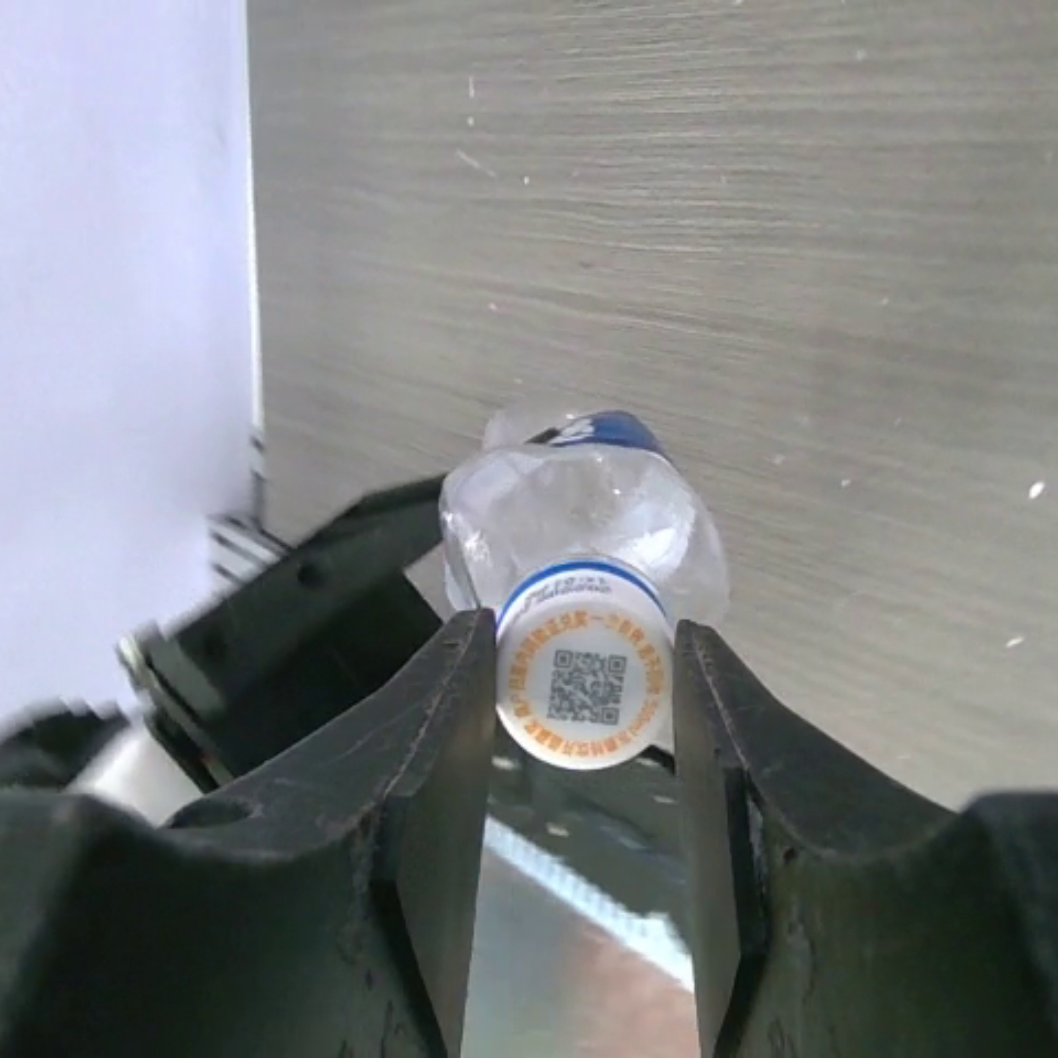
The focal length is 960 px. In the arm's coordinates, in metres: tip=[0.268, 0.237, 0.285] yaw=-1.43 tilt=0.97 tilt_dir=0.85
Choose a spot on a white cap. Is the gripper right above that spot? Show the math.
White cap: at (587, 640)
Going straight down, the gripper lands at: (583, 639)
Offset right in the picture ~ 0.004 m
Offset up in the picture ~ 0.001 m
Picture right, in the arm's axes = (cos(yaw), sin(yaw)) = (cos(-1.43), sin(-1.43)) = (0.140, -0.990)
Picture up, in the arm's axes = (-sin(yaw), cos(yaw)) = (0.990, 0.140)
Move = offset right * picture right + offset up * picture up = 0.004 * (0.140, -0.990) + 0.001 * (0.990, 0.140) = (0.002, -0.004) m
Target = tip + move = (0.268, 0.237) + (0.002, -0.004) = (0.270, 0.233) m
Distance to move = sqrt(0.002**2 + (-0.004)**2) = 0.004 m
Lined up (within 0.02 m)? 0.004 < 0.02, so yes
